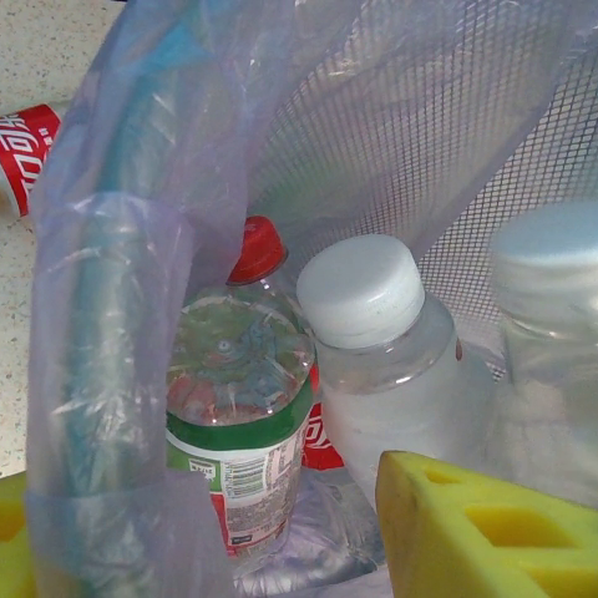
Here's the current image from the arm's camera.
(1) Wiping the photo from its right edge toward its left edge, which gets reached sooner, the white cap at (360, 289) or the translucent pale-purple plastic bag liner?
Solution: the white cap
(2) Suppose the translucent pale-purple plastic bag liner slid a tiny bit right within the picture. Would its on-screen distance from the white cap at (360, 289) grow?
Solution: no
(3) In a camera coordinate system whose z axis points into the scene, would the white cap at (360, 289) sit at a higher z than the translucent pale-purple plastic bag liner?
Solution: yes
(4) Suppose a radar at the camera lens pinged once. Would the echo off the white cap at (360, 289) arrive before the echo off the translucent pale-purple plastic bag liner?
Solution: no
